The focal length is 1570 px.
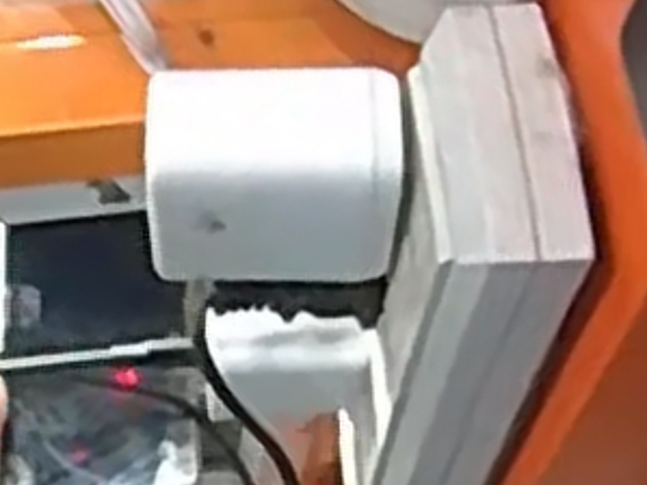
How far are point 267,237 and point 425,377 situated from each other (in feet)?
0.161

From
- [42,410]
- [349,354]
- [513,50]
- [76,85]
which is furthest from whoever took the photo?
[42,410]

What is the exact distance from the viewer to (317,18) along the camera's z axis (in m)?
0.384

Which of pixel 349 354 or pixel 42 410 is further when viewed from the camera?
pixel 42 410

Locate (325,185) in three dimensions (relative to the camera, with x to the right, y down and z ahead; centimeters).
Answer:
(0.0, -1.2, 33.9)

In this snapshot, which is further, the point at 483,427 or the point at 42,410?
the point at 42,410

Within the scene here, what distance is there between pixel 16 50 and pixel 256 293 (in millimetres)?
82

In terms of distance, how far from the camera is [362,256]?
0.366m

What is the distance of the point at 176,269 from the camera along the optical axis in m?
0.367

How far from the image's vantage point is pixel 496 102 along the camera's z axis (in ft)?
1.074

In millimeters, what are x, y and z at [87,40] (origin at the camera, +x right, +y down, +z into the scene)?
(-57, -49, 377)

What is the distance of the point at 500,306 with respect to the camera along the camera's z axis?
0.327m

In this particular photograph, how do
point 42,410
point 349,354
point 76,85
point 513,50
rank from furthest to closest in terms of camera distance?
point 42,410 > point 349,354 > point 76,85 > point 513,50

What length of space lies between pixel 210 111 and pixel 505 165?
66mm

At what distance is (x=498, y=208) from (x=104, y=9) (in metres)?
0.119

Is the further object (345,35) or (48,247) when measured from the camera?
(48,247)

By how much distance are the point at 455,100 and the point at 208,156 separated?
54 mm

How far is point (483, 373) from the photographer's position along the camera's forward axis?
1.186ft

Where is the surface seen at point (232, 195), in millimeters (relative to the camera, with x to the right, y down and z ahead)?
(-20, -10, 340)

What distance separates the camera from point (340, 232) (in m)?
0.353

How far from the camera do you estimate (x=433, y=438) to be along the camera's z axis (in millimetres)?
393

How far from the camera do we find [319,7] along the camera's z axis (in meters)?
0.387

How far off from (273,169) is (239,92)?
2.1cm
